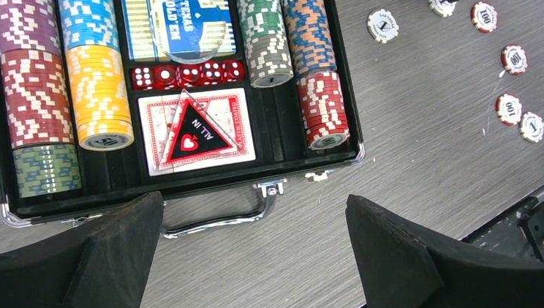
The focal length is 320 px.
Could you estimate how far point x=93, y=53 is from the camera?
23.0 cm
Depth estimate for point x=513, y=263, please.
6.5 cm
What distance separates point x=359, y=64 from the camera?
35.2 cm
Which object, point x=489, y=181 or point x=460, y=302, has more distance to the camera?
point x=489, y=181
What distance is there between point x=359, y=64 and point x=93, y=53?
26.0 cm
